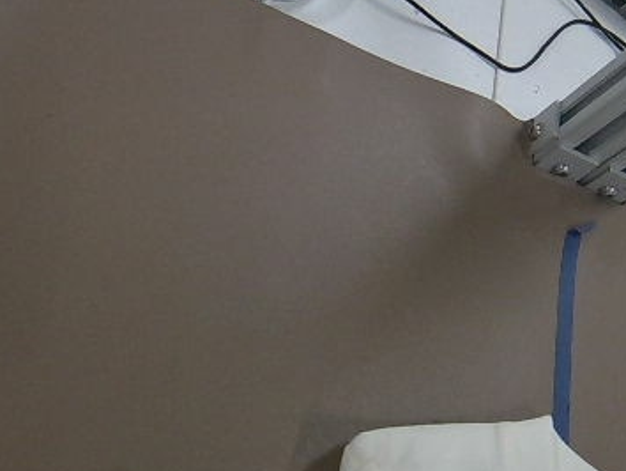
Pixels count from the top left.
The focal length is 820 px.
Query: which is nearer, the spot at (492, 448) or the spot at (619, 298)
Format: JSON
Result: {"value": "spot at (492, 448)"}
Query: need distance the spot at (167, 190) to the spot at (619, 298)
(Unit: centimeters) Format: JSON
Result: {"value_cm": 25.6}
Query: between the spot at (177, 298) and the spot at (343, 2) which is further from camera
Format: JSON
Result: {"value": "spot at (343, 2)"}
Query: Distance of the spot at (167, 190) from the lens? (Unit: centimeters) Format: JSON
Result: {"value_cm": 37.1}
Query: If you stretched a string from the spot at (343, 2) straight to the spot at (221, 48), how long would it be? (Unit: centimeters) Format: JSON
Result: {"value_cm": 22.9}
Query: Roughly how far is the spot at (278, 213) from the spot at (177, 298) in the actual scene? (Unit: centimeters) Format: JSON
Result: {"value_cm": 6.9}
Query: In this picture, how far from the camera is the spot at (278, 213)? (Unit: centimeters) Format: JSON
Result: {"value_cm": 39.1}
